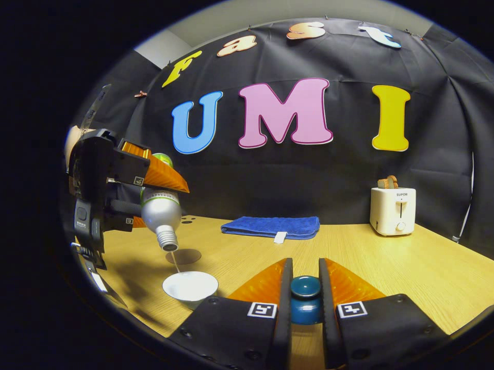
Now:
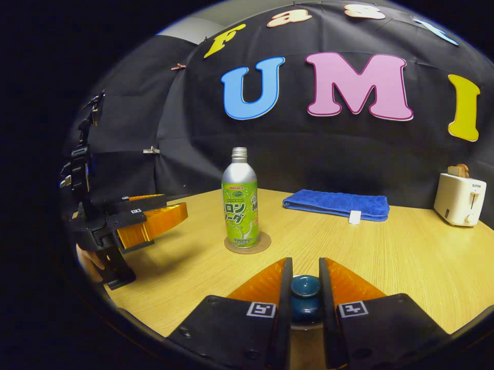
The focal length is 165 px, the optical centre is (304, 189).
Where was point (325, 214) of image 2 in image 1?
[255, 236]
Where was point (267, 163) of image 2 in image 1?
[211, 194]
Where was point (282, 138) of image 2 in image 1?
[220, 170]
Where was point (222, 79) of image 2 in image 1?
[172, 112]
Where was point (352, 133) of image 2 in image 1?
[278, 161]
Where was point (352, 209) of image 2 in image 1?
[279, 230]
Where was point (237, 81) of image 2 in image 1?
[184, 116]
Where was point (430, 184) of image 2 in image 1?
[363, 199]
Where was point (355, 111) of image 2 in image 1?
[278, 140]
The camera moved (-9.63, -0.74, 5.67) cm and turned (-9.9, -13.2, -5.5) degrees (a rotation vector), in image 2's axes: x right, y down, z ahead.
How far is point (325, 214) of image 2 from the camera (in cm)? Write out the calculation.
Same point in image 1: (255, 236)
Lens distortion: too large to triangulate
Depth ~ 43.0 cm
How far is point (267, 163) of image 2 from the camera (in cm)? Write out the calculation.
Same point in image 1: (211, 194)
Lens distortion: too large to triangulate
Depth ~ 62.9 cm
